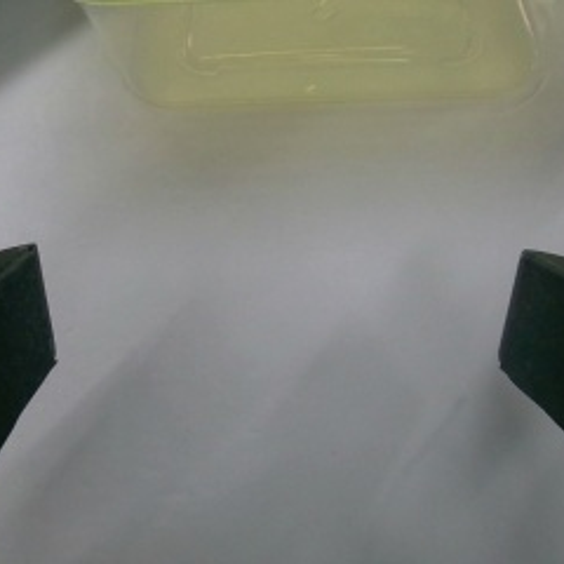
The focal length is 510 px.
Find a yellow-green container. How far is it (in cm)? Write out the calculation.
Pixel: (205, 52)
Edge pixels: (111, 52), (544, 52)
Apparent size = 544 − 111 = 433 px
True size ≈ 13.8 cm
Distance = focal length × true size / apparent size = 510 × 13.8 / 433 = 16.3 cm
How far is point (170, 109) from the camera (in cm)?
15.6
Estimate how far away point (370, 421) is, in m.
0.114
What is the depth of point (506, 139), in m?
0.146
